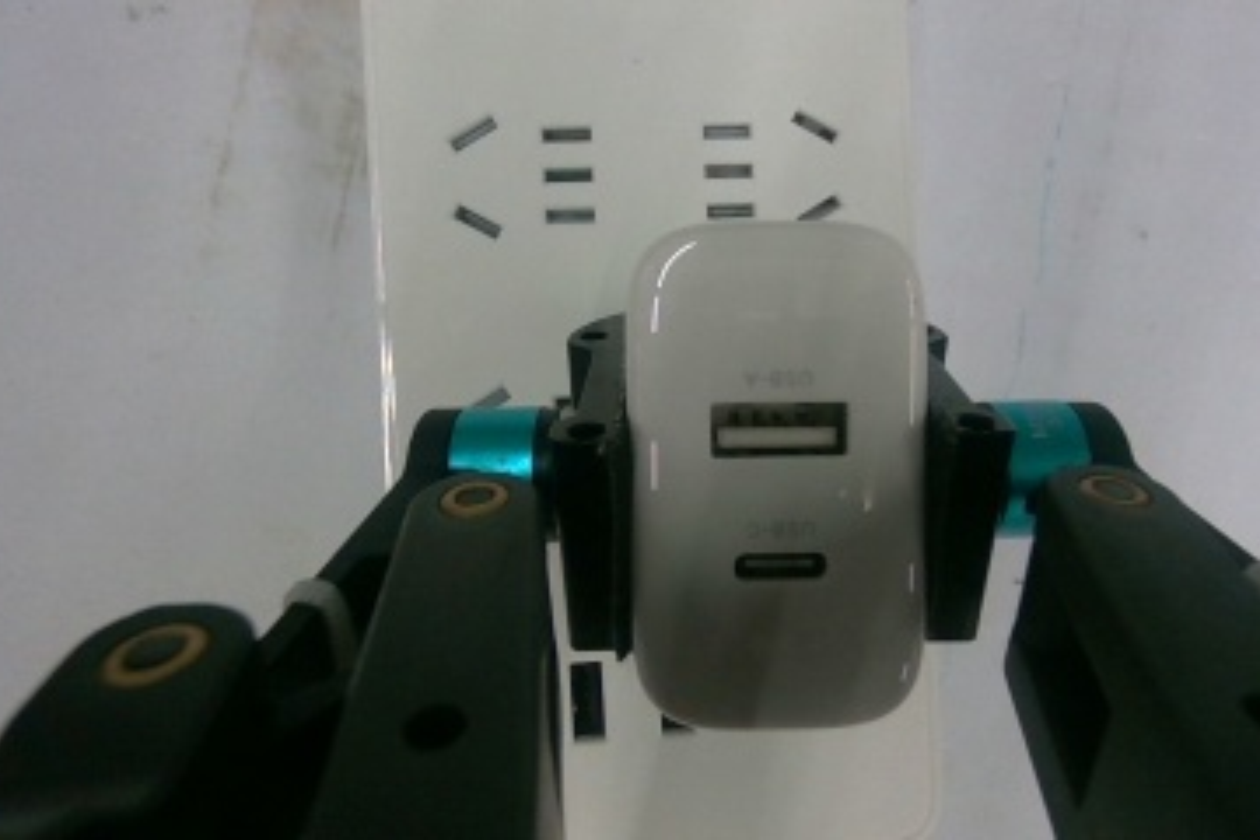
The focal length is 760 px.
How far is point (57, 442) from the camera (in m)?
0.141
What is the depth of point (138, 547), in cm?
14.2
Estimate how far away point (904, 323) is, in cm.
8.7
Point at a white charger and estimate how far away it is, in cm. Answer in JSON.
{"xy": [775, 474], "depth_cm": 8.7}
